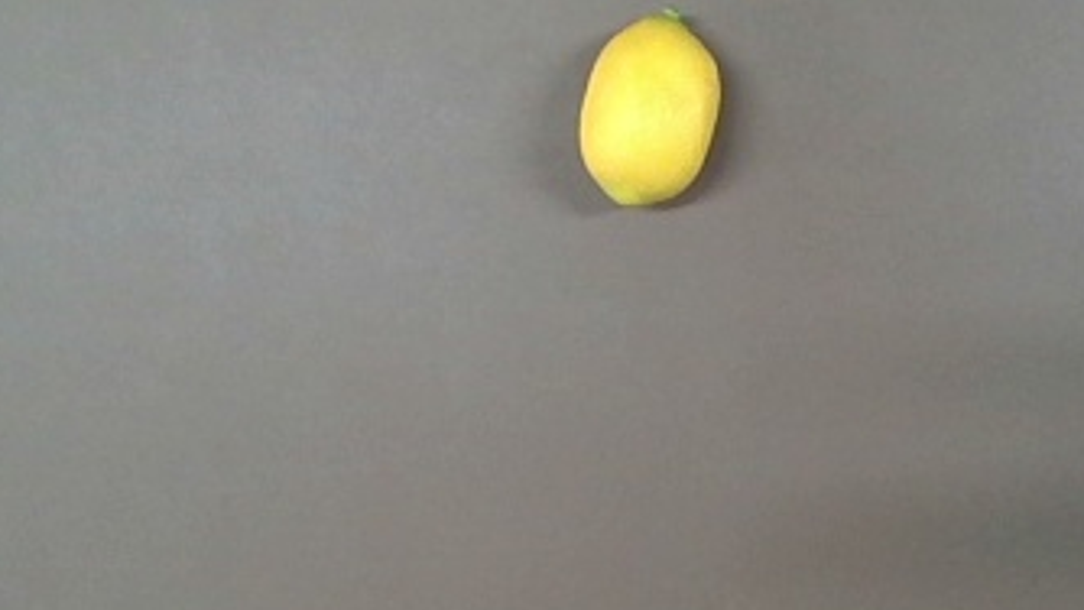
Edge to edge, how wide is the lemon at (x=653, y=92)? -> It measures about 62 millimetres.
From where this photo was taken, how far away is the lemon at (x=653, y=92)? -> It's roughly 565 millimetres from the lens.
